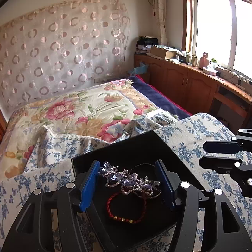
### If I'm looking through this camera, how far away is the purple rhinestone hair ornament located at 128,181? (Unit: cm)
9.1

### Is the spot at 93,55 less than 300 cm from the camera?
yes

### Range to the floral bedspread located at 81,108? (Unit: cm)
87.8

### Guess how far the black tray located at 143,141 is from the lens. (Unit: cm)
17.6

### Which one's further back, the spot at 164,193 or the spot at 198,75?
spot at 198,75

### How far does the spot at 87,228 lie from the point of view of this shot? (Unit: cm)
11.3

